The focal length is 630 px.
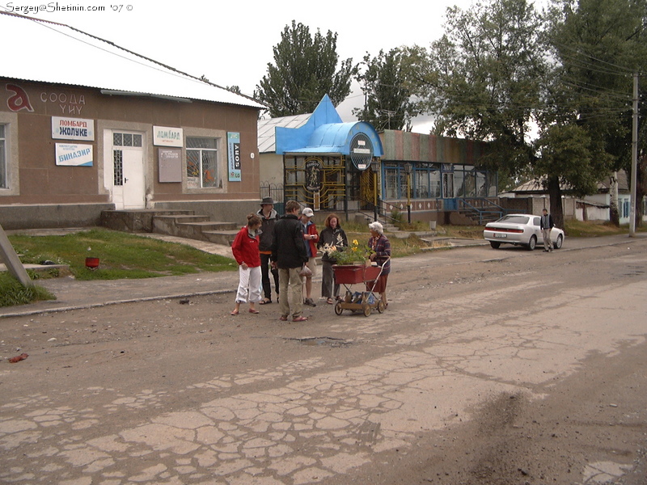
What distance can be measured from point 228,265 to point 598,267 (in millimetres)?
10534

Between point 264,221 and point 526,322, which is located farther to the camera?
point 264,221

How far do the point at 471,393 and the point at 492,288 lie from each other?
7.97 metres

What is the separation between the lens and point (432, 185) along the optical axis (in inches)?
1484

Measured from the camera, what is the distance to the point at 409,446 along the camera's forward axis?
4.95 m

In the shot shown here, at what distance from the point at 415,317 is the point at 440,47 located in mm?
29914

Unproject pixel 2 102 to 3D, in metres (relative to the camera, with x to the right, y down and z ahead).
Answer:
(-9.15, -4.00, 18.03)

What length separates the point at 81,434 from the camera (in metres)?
5.11

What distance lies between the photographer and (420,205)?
36.0 m

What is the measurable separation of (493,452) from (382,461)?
36.0 inches

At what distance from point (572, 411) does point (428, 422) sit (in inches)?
55.9

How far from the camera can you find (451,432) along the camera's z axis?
527cm

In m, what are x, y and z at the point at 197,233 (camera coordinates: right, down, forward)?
(-4.00, -0.30, 20.12)

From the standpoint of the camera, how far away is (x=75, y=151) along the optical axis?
19422mm

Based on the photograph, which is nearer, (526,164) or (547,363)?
(547,363)

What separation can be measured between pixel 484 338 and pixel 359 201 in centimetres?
2376

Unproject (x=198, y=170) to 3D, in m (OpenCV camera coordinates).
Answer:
(-4.56, -2.61, 23.08)

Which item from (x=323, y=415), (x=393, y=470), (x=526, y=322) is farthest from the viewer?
(x=526, y=322)

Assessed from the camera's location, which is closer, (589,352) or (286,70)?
(589,352)

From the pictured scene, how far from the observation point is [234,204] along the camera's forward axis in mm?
23812

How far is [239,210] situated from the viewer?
78.6ft

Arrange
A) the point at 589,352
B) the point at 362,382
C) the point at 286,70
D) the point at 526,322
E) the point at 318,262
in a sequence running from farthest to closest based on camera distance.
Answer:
the point at 286,70
the point at 318,262
the point at 526,322
the point at 589,352
the point at 362,382

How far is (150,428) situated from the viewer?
207 inches
